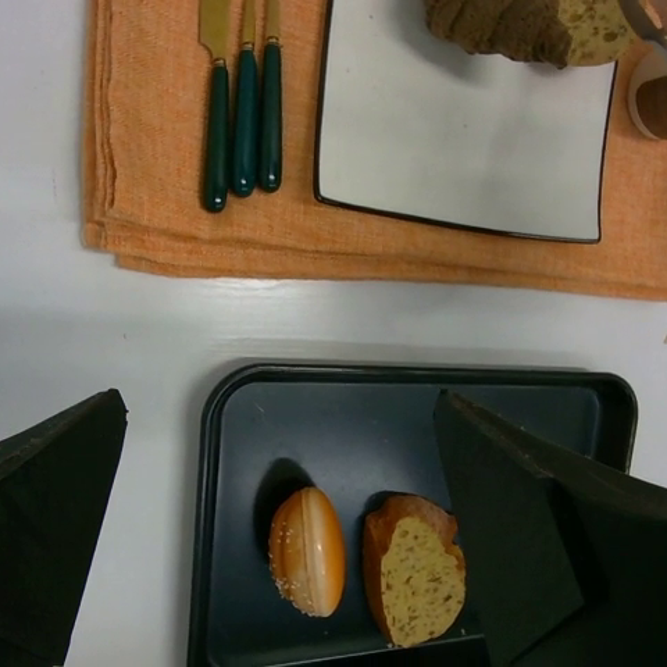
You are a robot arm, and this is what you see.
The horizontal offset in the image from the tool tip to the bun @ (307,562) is 10 mm right.
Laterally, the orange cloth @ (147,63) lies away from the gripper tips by 75 mm left.
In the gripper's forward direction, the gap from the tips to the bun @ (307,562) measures 24 mm.
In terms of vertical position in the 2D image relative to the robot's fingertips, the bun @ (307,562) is further down.
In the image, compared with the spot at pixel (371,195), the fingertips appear lower.
